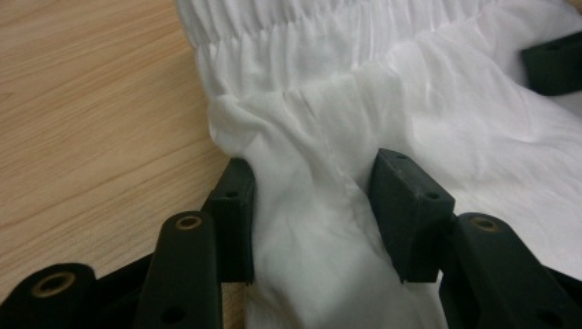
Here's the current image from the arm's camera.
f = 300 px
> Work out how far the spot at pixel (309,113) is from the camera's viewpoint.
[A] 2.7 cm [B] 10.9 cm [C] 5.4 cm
[B]
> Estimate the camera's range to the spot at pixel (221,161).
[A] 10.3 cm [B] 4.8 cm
[A]
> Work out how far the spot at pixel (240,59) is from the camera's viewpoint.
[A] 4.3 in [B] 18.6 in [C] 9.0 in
[A]
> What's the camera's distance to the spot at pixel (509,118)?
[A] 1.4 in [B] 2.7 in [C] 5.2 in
[C]
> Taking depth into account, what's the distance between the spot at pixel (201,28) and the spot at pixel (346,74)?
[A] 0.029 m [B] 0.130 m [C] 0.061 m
[C]
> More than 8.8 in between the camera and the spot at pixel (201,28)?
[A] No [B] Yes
[A]
